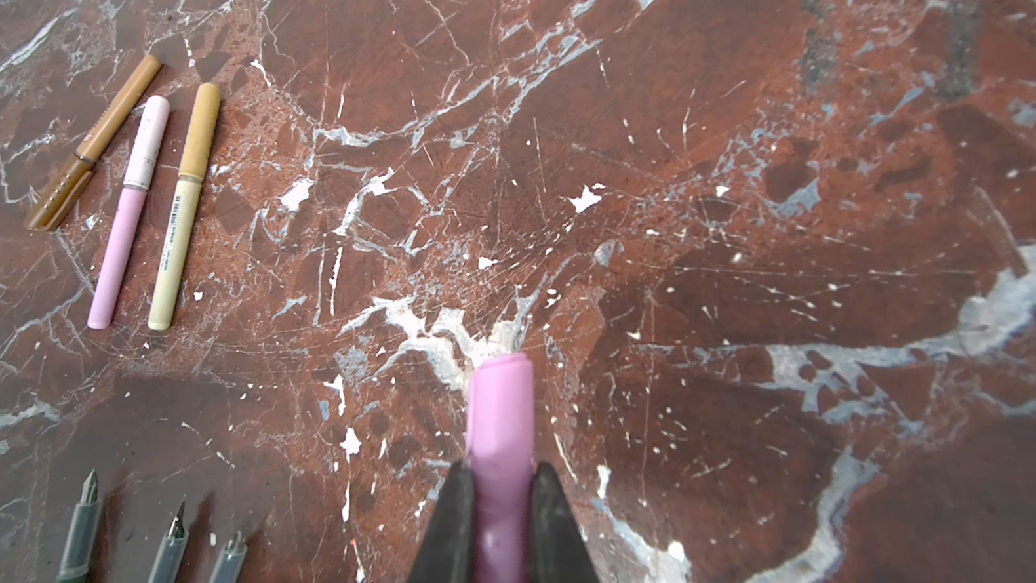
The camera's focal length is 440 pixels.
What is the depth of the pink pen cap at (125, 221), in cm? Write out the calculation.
Physical size ≈ 14.0 cm
Endpoints: (96, 328), (160, 96)
Size in the image = sqrt((160 - 96)^2 + (328 - 96)^2) = 241 px
Distance = focal length * physical size / size in the image = 440 * 14.0 / 241 = 25.6 cm
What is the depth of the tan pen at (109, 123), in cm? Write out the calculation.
Physical size ≈ 13.7 cm
Endpoints: (35, 229), (156, 58)
Size in the image = sqrt((156 - 35)^2 + (229 - 58)^2) = 209 px
Distance = focal length * physical size / size in the image = 440 * 13.7 / 209 = 28.8 cm
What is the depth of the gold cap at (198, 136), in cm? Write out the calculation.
Physical size ≈ 5.8 cm
Endpoints: (190, 178), (210, 83)
Size in the image = sqrt((210 - 190)^2 + (178 - 83)^2) = 97 px
Distance = focal length * physical size / size in the image = 440 * 5.8 / 97 = 26.3 cm
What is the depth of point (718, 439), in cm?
15.0
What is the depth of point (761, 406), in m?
0.149
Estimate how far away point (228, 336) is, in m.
0.233
